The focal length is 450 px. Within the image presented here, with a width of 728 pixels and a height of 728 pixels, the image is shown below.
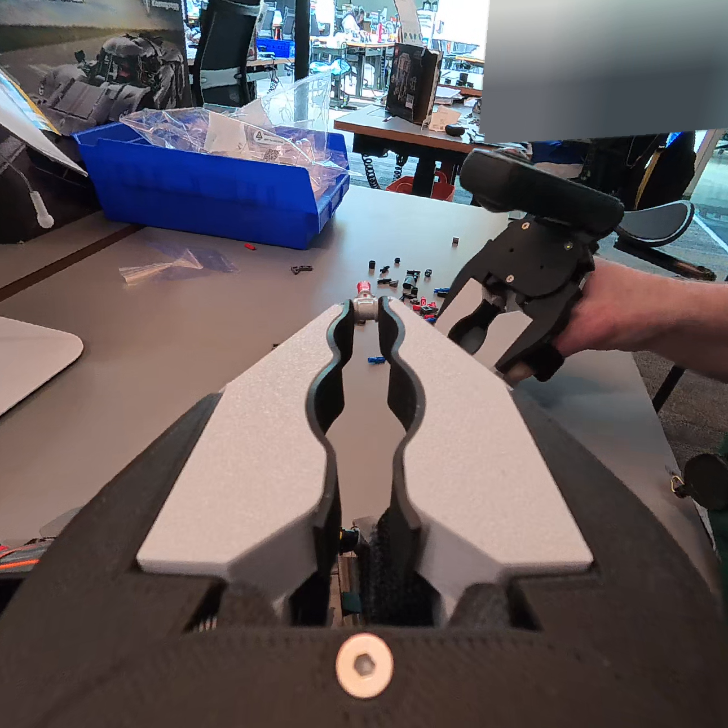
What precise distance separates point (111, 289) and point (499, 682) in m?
0.492

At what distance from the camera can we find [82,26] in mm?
513

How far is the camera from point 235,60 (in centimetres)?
233.1

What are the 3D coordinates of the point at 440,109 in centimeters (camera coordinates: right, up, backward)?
(31.6, 105.3, -183.8)

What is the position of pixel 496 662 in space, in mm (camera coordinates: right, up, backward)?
(14, -32, -50)

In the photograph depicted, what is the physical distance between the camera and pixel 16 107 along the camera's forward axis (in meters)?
0.356

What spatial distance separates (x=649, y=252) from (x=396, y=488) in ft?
1.849

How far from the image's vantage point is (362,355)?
40.2 centimetres

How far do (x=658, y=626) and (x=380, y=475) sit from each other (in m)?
0.246

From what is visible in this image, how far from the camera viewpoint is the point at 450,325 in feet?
1.128

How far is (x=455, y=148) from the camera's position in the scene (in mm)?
1618

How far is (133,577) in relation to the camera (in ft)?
0.206

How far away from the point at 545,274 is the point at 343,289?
24.4 centimetres

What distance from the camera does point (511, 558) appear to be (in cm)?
6.4

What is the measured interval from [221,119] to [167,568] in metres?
0.561

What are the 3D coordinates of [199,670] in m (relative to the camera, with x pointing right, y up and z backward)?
(-0.018, -0.033, -0.050)

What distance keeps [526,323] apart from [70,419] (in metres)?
0.314

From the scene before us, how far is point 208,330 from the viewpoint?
410 mm
